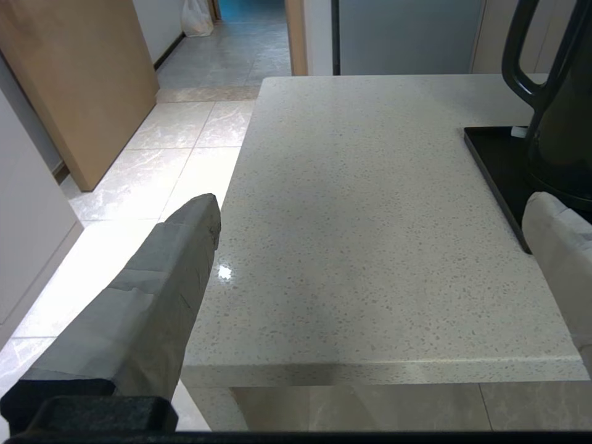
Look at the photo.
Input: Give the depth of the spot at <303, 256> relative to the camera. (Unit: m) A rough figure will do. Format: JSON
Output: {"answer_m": 0.4}
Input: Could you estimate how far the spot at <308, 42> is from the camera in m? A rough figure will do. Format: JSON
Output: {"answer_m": 1.9}
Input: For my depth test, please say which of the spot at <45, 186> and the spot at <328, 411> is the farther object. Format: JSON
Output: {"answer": "spot at <45, 186>"}
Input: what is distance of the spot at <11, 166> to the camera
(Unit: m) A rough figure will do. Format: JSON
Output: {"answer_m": 1.5}
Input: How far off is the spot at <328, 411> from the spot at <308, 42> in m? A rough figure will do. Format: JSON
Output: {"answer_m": 1.6}
